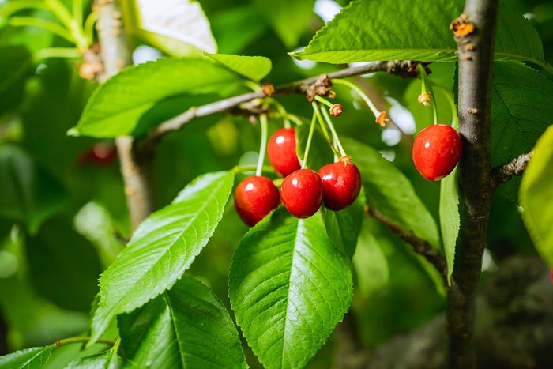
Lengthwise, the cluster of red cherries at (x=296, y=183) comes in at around 45 mm.
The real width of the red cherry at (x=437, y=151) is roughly 19 mm.
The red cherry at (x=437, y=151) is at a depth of 222 mm.
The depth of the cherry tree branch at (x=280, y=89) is 287 mm.
